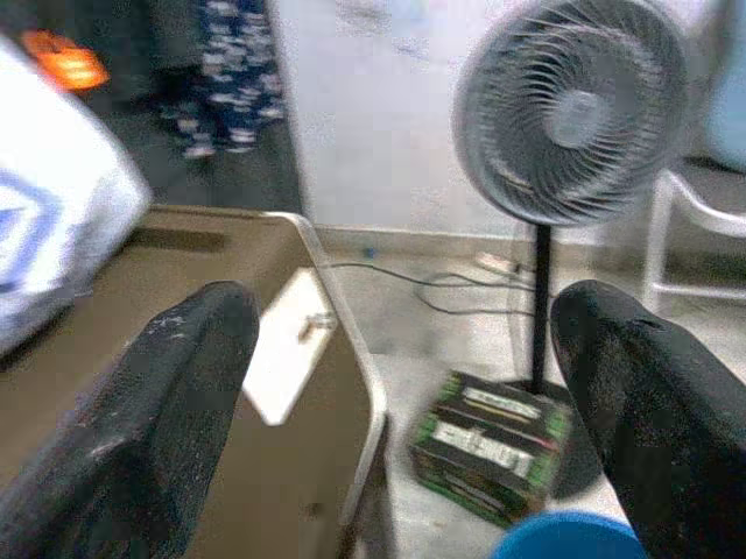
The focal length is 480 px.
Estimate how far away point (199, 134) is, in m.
0.903
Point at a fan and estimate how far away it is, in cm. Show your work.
Position in the image: (574, 99)
Endpoints: (455, 140), (622, 210)
Apparent size = sqrt((622 - 455)**2 + (210 - 140)**2) = 181 px
Real size ~ 21.6 cm
Distance from the camera = focal length * real size / apparent size = 480 * 21.6 / 181 = 57.3 cm
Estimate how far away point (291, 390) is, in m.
0.293
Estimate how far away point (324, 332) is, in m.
0.336
